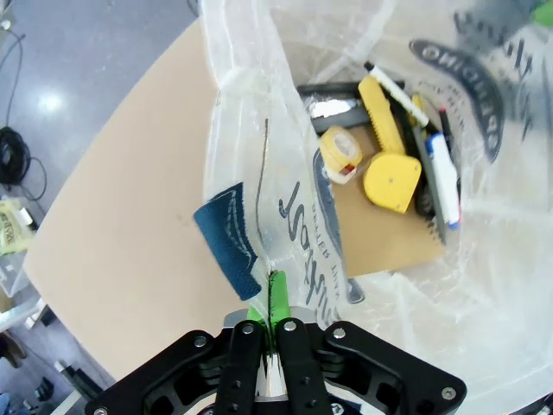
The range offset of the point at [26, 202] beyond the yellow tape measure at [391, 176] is 108.2 centimetres.
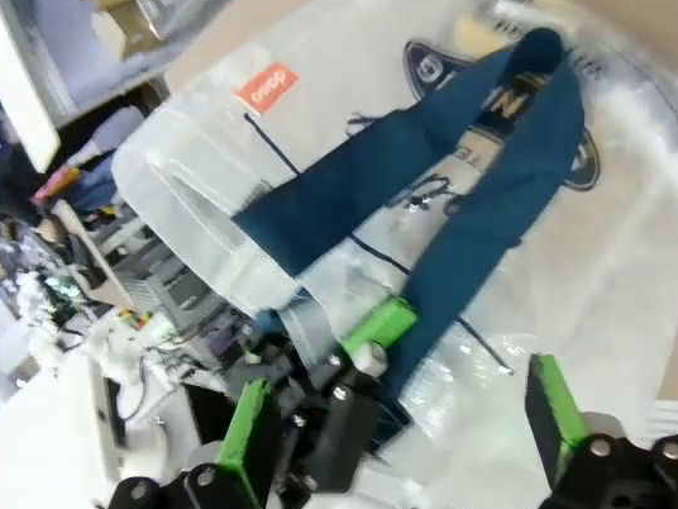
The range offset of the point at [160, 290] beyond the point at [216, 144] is 192.8 centimetres.
